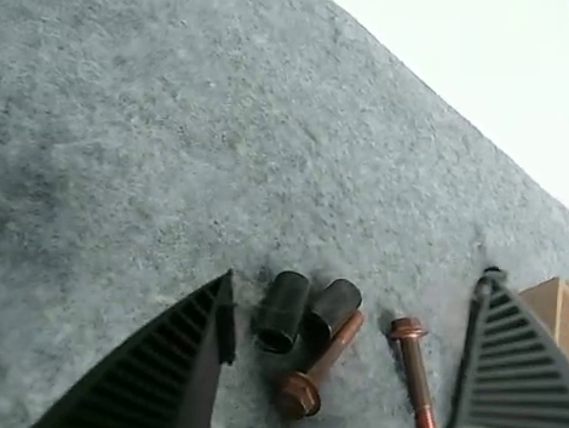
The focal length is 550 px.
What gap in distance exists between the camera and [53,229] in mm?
191

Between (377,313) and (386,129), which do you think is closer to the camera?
(377,313)

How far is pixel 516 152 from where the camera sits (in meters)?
0.536

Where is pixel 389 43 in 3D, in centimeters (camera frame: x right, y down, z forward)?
(8.7, -14.2, 45.8)

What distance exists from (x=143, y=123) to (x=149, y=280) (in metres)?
0.076

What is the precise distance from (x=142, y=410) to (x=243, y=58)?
0.851ft

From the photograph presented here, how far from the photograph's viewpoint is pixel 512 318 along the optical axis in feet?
0.349

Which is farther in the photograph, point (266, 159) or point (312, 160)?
point (312, 160)

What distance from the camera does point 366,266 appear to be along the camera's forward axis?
304mm

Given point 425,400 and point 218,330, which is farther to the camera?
point 425,400

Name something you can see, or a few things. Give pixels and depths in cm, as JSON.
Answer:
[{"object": "bolt", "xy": [322, 360], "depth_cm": 23.6}]

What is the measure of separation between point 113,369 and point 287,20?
32.0cm

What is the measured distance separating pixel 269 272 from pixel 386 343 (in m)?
0.079

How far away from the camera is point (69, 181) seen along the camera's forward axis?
8.03 inches

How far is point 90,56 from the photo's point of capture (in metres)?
0.240

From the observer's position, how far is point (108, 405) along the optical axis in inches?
3.49

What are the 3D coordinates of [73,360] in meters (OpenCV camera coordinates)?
(-0.068, 0.047, 0.175)

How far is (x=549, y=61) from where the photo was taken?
459 mm
